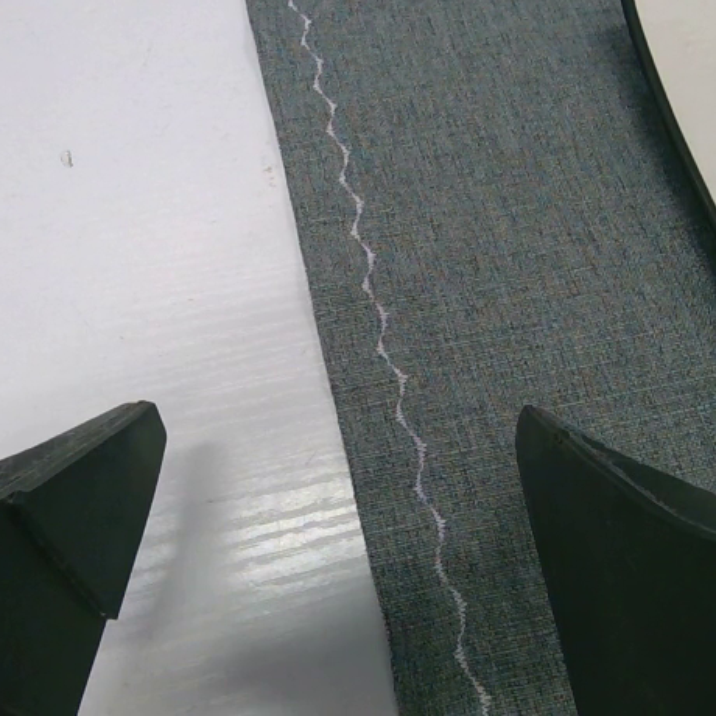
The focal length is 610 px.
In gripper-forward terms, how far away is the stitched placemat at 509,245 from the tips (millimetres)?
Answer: 74 millimetres
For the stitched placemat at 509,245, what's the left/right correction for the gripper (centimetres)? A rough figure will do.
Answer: right 6 centimetres
